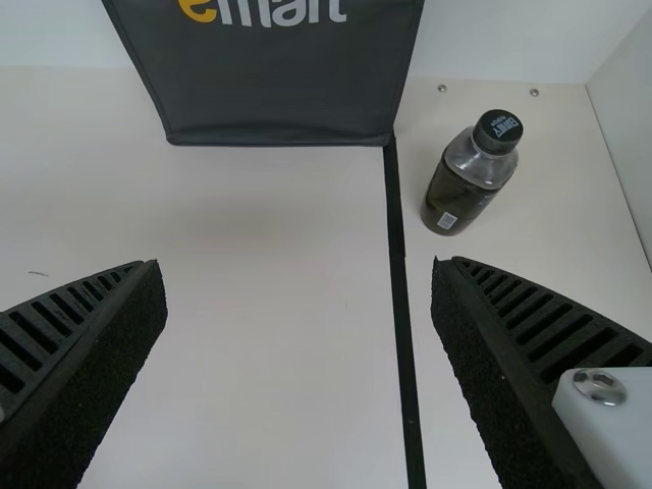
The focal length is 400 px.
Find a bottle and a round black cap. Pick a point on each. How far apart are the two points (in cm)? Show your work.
Bottle: at (479, 162), depth ≈ 36.9 cm
Round black cap: at (499, 127), depth ≈ 34.8 cm
Difference in the image plane ≈ 2.8 cm
Depth difference = 36.9 − 34.8 = 2.1 cm
Total distance = √(difference in the image plane² + depth difference²) = √(2.8² + 2.1²) = 3.5 cm
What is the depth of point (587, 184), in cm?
52.7
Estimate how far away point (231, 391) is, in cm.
40.1
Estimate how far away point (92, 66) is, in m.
0.577
